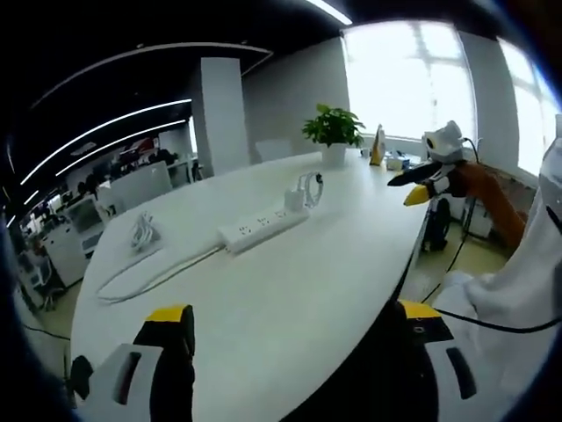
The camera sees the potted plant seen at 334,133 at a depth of 91 cm.
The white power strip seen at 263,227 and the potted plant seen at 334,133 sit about 78 cm from each other.
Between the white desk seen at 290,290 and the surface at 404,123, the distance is 239 cm.
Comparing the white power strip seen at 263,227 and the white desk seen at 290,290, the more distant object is the white power strip.
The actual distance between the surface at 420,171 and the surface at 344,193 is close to 26 cm.
